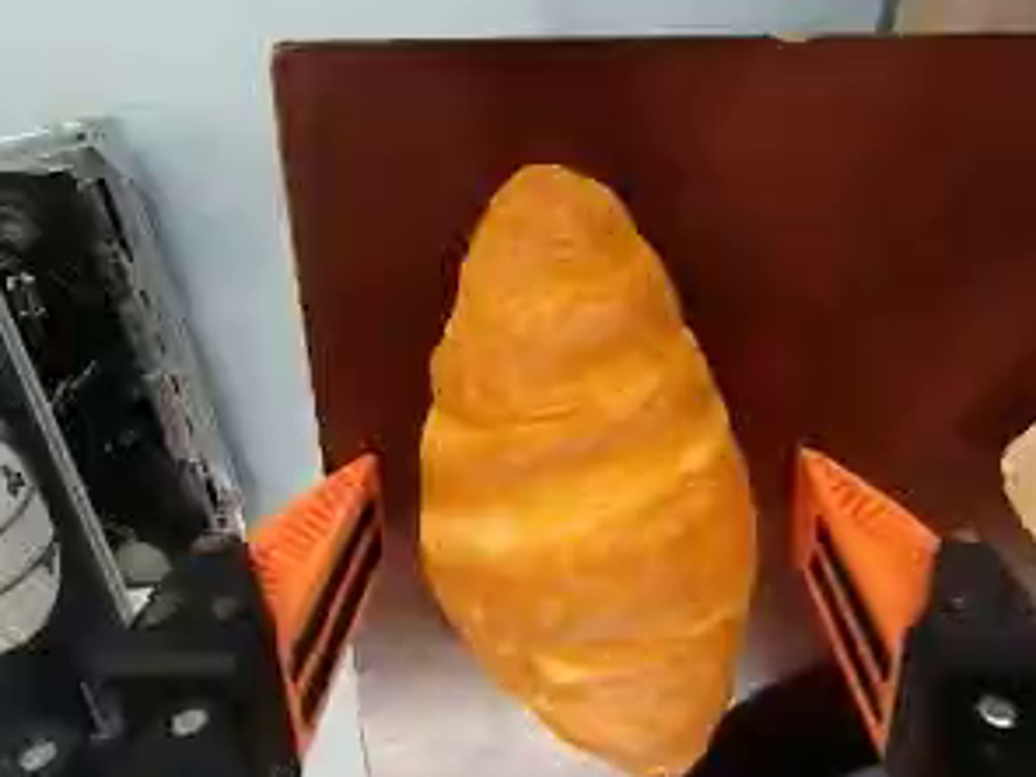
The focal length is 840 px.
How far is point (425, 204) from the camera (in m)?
0.169
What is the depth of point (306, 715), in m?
0.145
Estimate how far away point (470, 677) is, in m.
0.213
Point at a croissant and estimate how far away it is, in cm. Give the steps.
Pixel: (589, 512)
Opposite edges: (425, 472), (743, 472)
Size in pixels = 743 - 425 = 318 px
Physical size ≈ 6.0 cm
Distance from the camera = focal length · physical size / size in pixels = 840 · 6.0 / 318 = 15.8 cm
